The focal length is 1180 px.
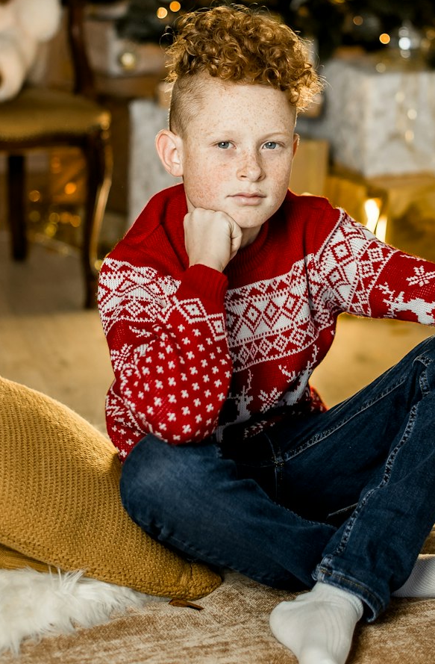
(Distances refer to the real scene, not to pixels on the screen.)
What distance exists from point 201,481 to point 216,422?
0.23 feet

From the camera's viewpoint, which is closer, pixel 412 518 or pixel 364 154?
pixel 412 518

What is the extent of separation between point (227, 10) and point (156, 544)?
2.20 feet

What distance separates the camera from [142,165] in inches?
125

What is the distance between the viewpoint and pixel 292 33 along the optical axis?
1.47 metres

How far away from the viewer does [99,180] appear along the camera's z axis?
2931 millimetres

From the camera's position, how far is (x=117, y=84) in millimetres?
3490

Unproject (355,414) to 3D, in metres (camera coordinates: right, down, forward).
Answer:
(0.18, 0.11, 1.54)

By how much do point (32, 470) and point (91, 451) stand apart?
0.12 m

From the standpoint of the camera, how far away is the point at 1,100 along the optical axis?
9.44 ft

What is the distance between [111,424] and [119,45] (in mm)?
2148

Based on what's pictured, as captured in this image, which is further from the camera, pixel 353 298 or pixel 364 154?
pixel 364 154

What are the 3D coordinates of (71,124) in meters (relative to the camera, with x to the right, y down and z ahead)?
(-0.36, -0.50, 2.87)

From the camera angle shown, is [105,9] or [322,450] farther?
[105,9]

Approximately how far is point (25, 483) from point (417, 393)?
1.63 feet

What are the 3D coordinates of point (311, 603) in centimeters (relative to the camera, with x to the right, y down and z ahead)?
(11, 31, 137)

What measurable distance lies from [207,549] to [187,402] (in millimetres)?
206

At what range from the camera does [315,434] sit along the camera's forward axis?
1568 mm

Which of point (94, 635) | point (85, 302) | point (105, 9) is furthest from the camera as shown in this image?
point (105, 9)

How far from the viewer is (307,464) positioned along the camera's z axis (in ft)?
5.13

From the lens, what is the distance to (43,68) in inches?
131

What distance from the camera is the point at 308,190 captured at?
310cm

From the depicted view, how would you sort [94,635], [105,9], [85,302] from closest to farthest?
[94,635] → [85,302] → [105,9]
